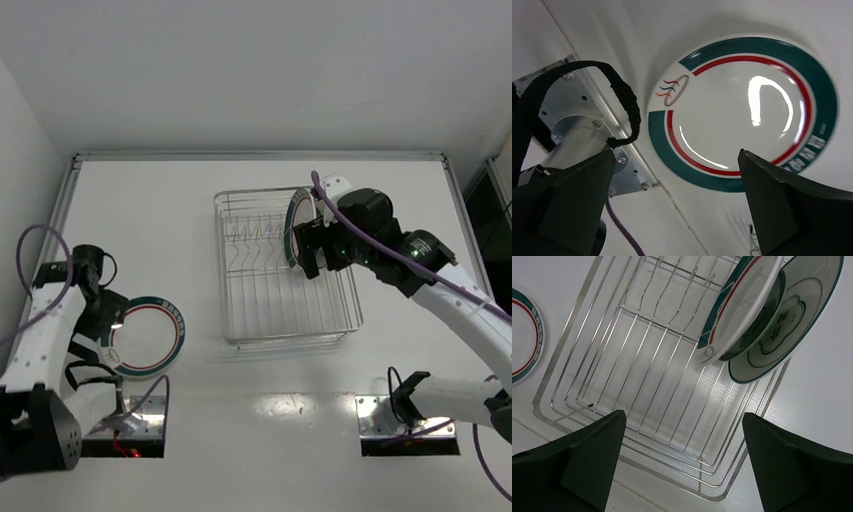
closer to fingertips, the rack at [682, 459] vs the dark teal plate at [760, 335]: The dark teal plate
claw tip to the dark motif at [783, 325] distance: 8 inches
